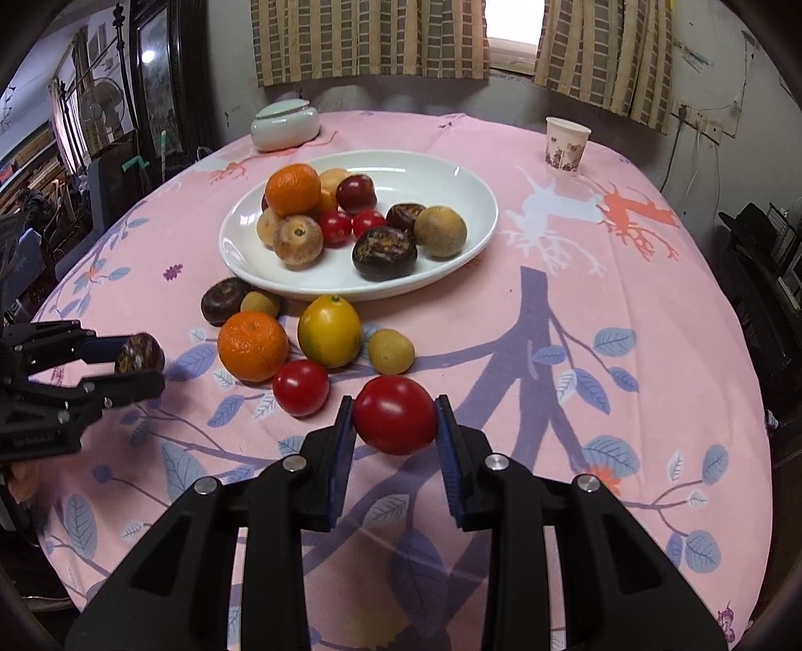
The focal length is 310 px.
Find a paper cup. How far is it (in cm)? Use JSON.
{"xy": [567, 144], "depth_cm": 34.2}
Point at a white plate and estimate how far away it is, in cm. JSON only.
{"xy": [451, 172], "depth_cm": 30.3}
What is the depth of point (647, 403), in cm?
15.3
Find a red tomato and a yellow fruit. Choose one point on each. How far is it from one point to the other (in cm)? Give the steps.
Red tomato: at (395, 415), depth ≈ 10.4 cm
Yellow fruit: at (330, 330), depth ≈ 16.3 cm
Gap in the image plane ≈ 4.6 cm
Depth gap = 16.3 − 10.4 = 5.9 cm
Distance = √(gap in the image plane² + depth gap²) = √(4.6² + 5.9²) = 7.5 cm
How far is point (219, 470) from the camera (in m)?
0.14
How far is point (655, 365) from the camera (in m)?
0.17
